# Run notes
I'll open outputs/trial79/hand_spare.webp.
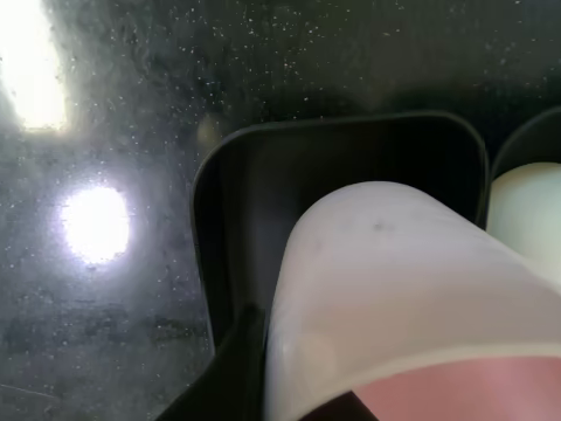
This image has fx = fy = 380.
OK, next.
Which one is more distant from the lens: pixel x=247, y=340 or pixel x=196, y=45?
pixel x=196, y=45

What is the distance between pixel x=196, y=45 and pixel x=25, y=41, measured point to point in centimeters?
5.7

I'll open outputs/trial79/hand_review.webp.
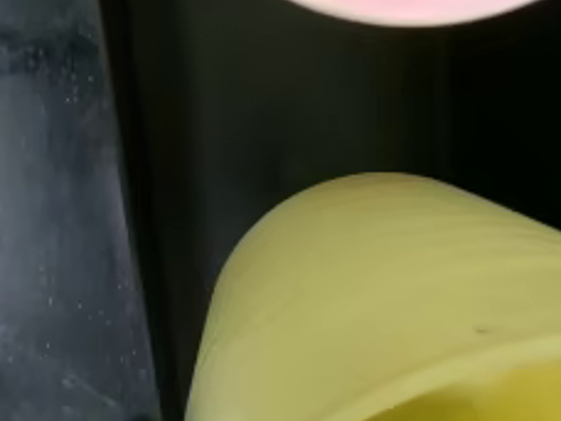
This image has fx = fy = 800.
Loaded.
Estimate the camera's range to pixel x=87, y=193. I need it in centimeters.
18.0

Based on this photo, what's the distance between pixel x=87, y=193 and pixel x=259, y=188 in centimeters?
4.1

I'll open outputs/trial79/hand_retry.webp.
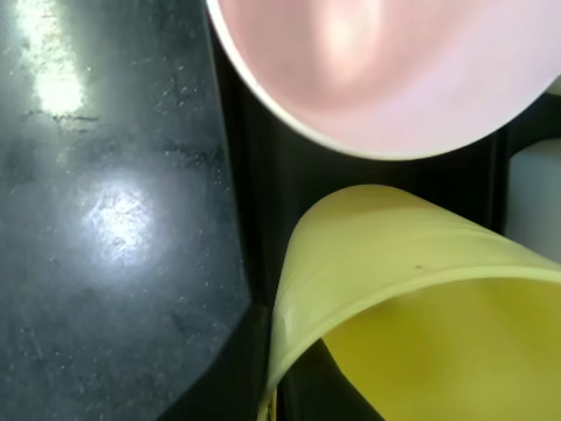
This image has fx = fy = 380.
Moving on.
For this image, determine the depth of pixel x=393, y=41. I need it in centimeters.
15.1

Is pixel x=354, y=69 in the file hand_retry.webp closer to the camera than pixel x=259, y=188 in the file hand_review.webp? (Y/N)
Y

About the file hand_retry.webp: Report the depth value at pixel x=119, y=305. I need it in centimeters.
17.1

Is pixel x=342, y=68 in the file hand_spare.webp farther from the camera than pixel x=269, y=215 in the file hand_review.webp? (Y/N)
N

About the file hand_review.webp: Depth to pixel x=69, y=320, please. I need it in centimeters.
18.7

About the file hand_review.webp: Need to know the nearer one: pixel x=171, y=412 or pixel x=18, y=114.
pixel x=18, y=114

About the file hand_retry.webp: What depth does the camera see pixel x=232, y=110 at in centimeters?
15.6

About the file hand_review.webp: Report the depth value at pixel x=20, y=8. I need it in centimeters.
16.4

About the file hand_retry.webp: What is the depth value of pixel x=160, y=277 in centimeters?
17.0

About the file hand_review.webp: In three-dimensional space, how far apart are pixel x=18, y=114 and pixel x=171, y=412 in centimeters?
8.5

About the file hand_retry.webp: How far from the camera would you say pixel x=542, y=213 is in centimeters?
15.3

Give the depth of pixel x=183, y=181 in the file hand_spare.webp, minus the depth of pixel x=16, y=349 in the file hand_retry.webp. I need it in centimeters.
-2.3

